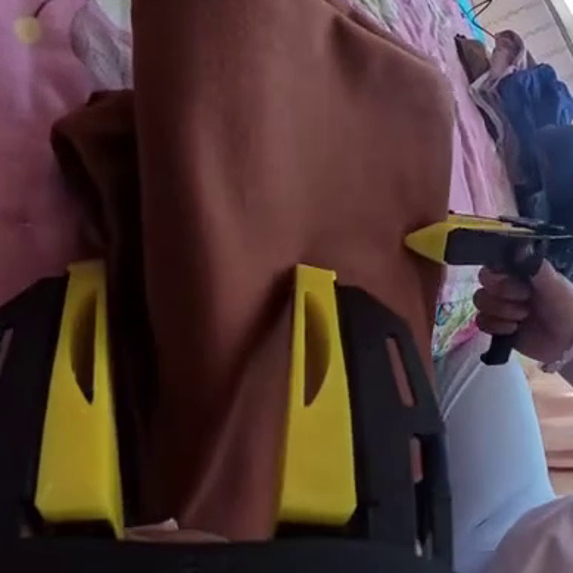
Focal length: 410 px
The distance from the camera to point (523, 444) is 51 centimetres.
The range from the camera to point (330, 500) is 7 centimetres.
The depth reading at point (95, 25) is 18 centimetres.
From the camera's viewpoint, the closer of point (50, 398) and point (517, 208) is point (50, 398).
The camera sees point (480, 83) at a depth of 84 centimetres.
